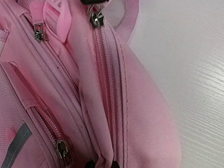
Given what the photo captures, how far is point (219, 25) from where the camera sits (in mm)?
125

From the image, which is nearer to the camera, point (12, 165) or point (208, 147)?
point (12, 165)

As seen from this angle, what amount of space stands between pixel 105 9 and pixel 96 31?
0.338ft

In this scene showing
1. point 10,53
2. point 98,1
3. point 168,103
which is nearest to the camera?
point 98,1

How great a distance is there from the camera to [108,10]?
0.585 ft

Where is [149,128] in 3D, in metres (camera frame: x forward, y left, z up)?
(0.105, -0.027, -0.031)

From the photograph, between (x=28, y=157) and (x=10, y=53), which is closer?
(x=28, y=157)

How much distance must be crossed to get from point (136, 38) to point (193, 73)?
7.1cm

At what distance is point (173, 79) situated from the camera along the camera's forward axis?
5.86 inches

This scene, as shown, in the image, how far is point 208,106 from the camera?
133 millimetres

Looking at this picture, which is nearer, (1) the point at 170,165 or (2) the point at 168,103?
(1) the point at 170,165

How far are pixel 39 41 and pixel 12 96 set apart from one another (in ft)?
0.154

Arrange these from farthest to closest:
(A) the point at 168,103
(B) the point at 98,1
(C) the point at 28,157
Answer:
(A) the point at 168,103
(C) the point at 28,157
(B) the point at 98,1

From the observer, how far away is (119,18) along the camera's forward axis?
17.2 centimetres

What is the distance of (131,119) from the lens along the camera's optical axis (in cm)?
10.0

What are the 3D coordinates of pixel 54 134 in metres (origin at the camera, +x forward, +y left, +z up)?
(0.092, 0.037, -0.032)

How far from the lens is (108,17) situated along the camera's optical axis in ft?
0.585

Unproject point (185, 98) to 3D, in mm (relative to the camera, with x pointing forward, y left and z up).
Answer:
(144, -74, -14)

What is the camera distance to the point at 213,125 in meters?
0.130

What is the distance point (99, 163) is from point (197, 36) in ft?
0.472

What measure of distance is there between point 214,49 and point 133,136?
0.116m

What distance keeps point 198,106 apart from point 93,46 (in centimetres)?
11.6

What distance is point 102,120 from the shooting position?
8.7 cm
